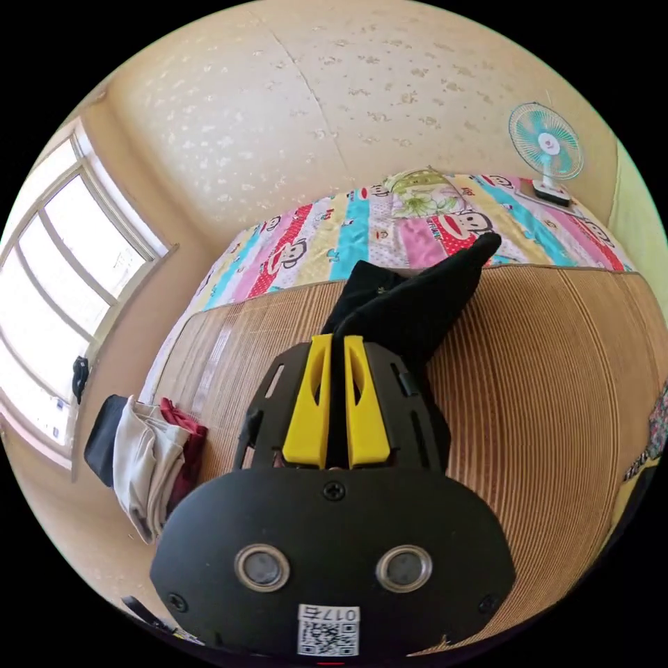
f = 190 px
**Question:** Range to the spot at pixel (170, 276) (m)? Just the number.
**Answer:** 1.011

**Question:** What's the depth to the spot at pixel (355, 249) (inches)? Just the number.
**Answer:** 20.9

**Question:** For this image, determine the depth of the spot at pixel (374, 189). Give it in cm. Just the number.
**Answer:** 74.4

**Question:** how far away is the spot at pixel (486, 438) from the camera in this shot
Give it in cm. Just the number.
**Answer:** 20.0

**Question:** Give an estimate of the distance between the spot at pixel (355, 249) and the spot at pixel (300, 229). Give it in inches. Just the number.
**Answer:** 14.9

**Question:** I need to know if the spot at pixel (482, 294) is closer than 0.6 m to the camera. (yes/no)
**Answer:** Yes.

